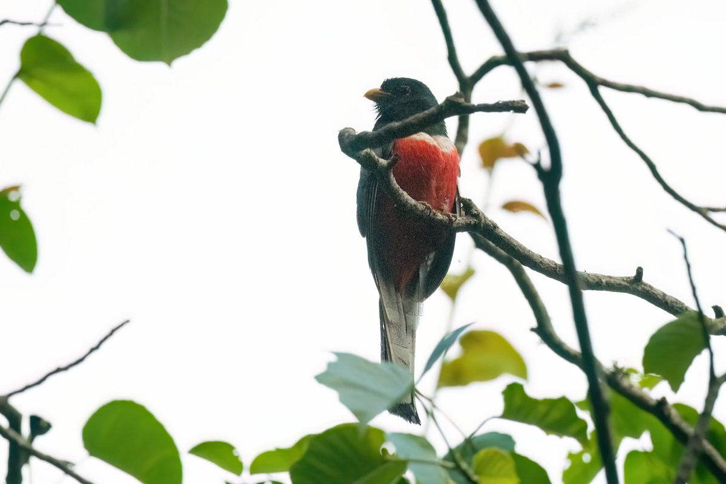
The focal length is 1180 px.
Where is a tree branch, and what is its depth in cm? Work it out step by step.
Position in the image: (515, 247)
Opposite edges: (341, 148), (725, 334)
Apparent size = sqrt((725 - 341)^2 + (334 - 148)^2) = 427 px
Actual size ≈ 32.6 cm
Distance = focal length * actual size / apparent size = 1180 * 32.6 / 427 = 90.1 cm
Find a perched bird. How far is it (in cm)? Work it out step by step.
Position in the image: (403, 235)
Opposite edges: (400, 414), (412, 80)
Apparent size = sqrt((412 - 400)^2 + (414 - 80)^2) = 334 px
Actual size ≈ 33.5 cm
Distance = focal length * actual size / apparent size = 1180 * 33.5 / 334 = 118.4 cm
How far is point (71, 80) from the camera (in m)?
0.62
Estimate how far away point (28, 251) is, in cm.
61.4
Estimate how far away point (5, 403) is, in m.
0.59
